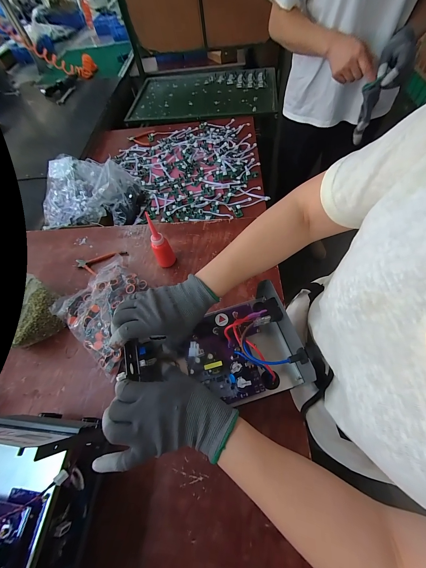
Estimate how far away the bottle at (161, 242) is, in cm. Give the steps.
Edge pixels: (145, 212), (170, 267)
Real size ≈ 15.2 cm
Apparent size = √((170 − 145)² + (267 − 212)²) = 60 px
Focal length ≈ 220 px
Depth = focal length × real size ÷ apparent size = 220 × 15.2 ÷ 60 = 55.7 cm
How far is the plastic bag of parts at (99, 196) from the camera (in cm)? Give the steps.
Edge pixels: (45, 192), (143, 192)
Real size ≈ 36.1 cm
Apparent size = 143 − 45 = 98 px
Depth = focal length × real size ÷ apparent size = 220 × 36.1 ÷ 98 = 81.0 cm
